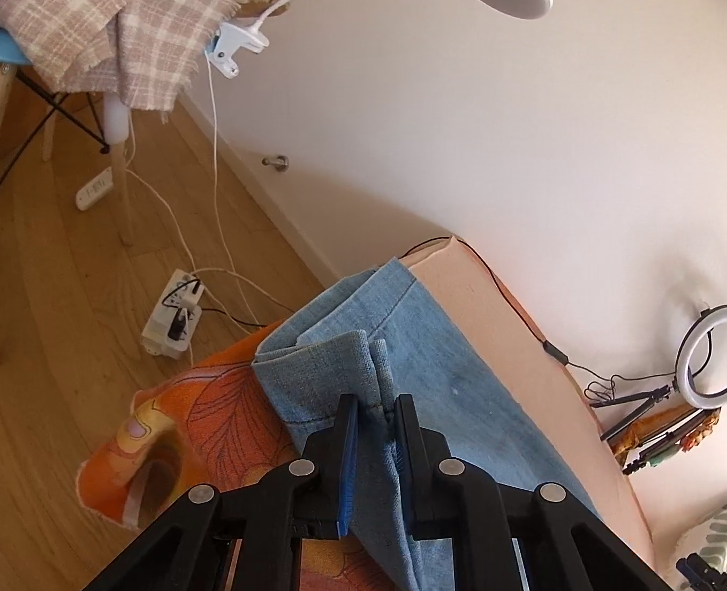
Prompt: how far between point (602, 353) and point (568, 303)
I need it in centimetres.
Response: 14.7 centimetres

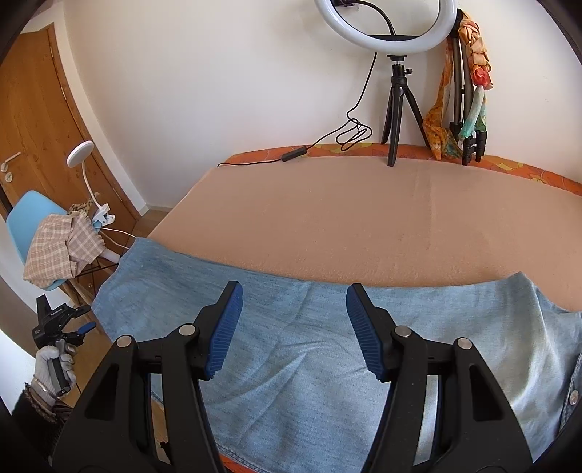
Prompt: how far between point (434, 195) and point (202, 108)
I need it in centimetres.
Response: 71.2 centimetres

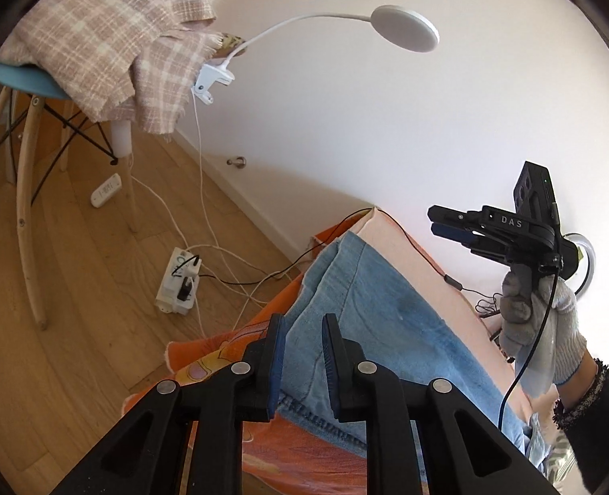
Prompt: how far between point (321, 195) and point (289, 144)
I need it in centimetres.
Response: 20.6 centimetres

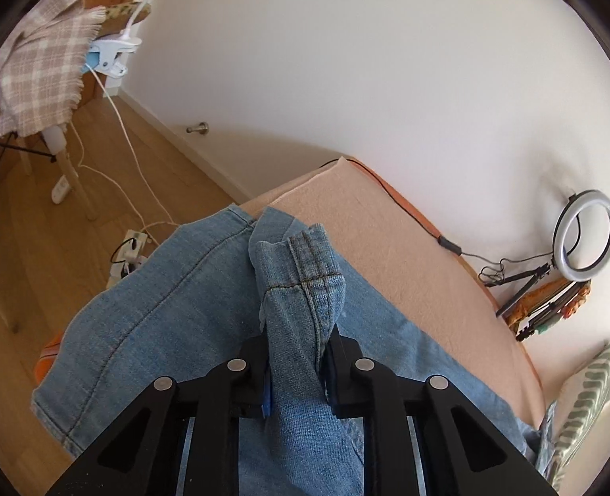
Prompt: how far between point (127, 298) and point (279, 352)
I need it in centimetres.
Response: 8.8 centimetres

